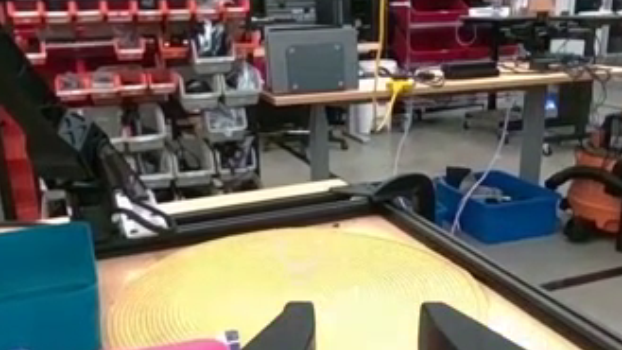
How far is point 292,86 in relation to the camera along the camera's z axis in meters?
2.376

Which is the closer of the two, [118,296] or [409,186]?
[118,296]

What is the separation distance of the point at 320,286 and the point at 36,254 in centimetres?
28.9

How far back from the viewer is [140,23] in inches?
89.64

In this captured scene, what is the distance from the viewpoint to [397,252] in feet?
2.282

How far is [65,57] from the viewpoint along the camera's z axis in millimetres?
2291

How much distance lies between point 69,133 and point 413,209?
17.41 inches

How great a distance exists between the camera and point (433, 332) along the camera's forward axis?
0.307 feet

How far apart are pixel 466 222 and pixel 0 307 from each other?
8.079ft

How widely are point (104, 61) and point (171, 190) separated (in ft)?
1.787

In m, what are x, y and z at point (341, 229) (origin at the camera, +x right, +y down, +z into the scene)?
(0.038, 0.071, 0.775)

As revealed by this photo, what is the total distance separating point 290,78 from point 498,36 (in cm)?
148.4

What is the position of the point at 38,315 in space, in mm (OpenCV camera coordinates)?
(-214, 110, 472)

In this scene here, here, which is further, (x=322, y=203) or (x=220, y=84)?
(x=220, y=84)

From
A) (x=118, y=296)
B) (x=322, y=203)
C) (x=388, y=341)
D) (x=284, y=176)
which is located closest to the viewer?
(x=388, y=341)

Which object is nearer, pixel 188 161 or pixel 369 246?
pixel 369 246

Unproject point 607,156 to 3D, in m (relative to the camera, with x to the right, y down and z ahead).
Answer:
(1.264, -0.077, 2.608)

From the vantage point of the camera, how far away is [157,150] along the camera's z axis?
7.956 feet

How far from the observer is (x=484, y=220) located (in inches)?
103.05

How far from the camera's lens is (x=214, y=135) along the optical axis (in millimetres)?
2365

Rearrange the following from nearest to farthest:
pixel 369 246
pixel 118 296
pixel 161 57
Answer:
pixel 118 296, pixel 369 246, pixel 161 57

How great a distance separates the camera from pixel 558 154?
11.773 feet

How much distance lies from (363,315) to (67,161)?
360 millimetres
